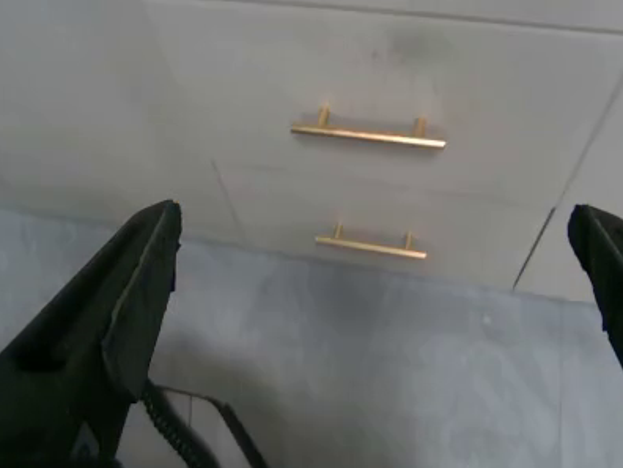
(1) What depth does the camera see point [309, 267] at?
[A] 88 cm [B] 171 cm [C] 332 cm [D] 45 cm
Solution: A
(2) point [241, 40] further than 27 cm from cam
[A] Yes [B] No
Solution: A
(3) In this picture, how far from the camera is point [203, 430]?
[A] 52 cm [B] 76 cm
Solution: B
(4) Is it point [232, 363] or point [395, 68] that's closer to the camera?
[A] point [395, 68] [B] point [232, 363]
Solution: A
